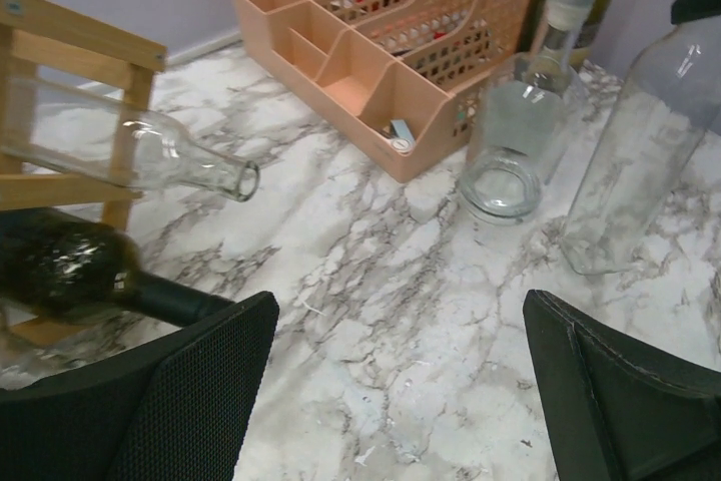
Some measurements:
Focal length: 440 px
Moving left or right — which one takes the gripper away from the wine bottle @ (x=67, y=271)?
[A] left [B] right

B

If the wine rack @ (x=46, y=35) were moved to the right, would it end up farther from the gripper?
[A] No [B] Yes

A

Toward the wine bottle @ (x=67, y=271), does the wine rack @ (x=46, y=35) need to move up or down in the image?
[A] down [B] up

A

